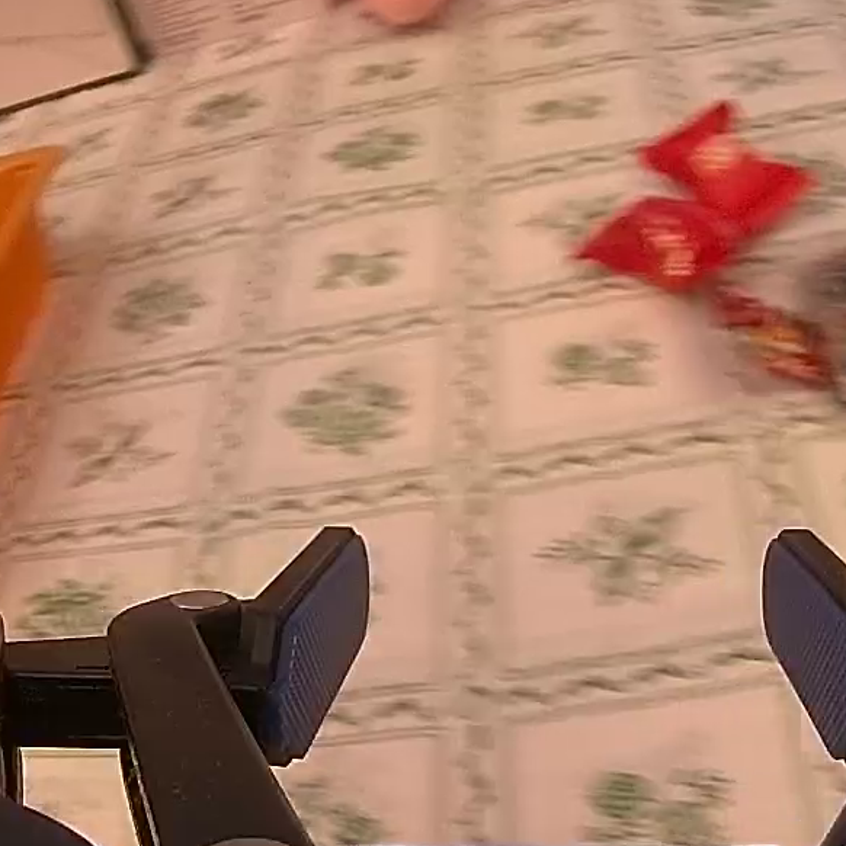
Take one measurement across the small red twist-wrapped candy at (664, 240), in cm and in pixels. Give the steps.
True size: about 4.9 cm
Edges: (608, 220), (724, 262)
Size in the image = sqrt((724 - 608)^2 + (262 - 220)^2) = 123 px
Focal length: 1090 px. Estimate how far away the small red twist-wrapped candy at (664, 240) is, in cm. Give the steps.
Distance = focal length * true size / size in the image = 1090 * 4.9 / 123 = 43.4 cm
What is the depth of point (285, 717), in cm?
9.0
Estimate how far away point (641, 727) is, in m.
0.292
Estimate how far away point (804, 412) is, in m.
0.369
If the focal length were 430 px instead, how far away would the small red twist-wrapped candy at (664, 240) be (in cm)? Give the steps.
Distance = focal length * true size / size in the image = 430 * 4.9 / 123 = 17.1 cm
